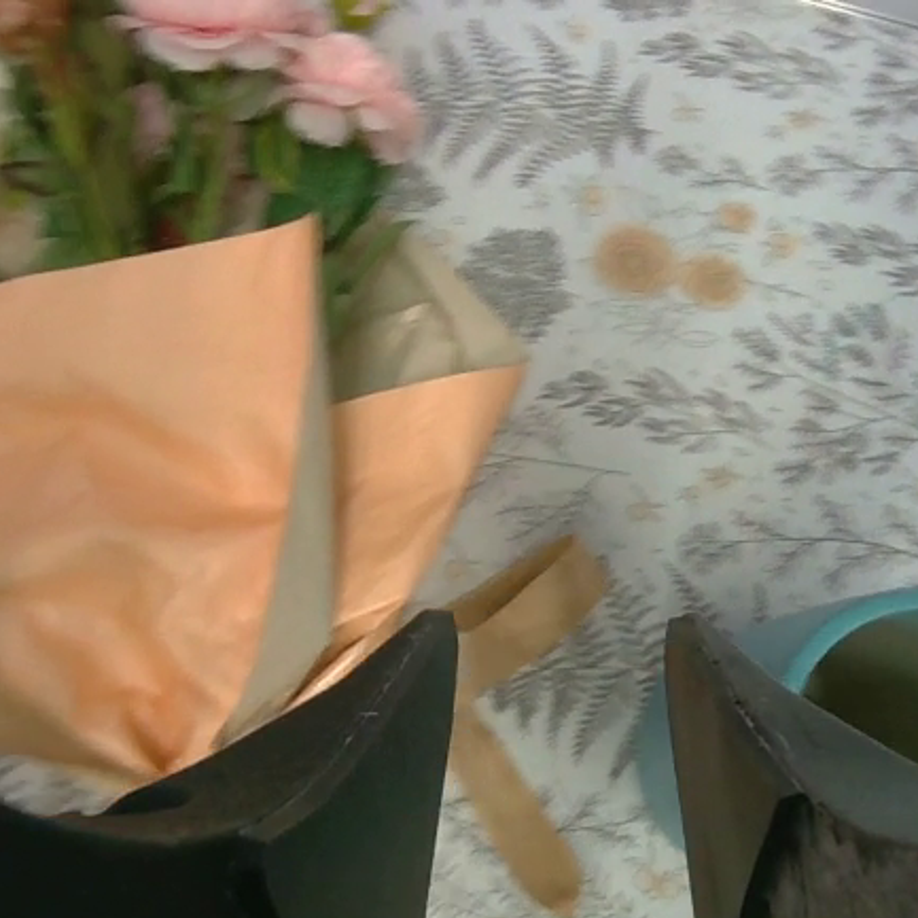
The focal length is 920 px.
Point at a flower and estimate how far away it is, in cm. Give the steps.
Position in the image: (346, 96)
Edges: (286, 74), (418, 112)
Size in pixels = sqrt((418 - 286)**2 + (112 - 74)**2) = 137 px
True size ~ 6.0 cm
Depth = focal length * true size / size in pixels = 920 * 6.0 / 137 = 40.3 cm
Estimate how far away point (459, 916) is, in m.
0.381
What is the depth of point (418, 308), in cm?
42.4
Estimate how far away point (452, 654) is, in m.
0.139
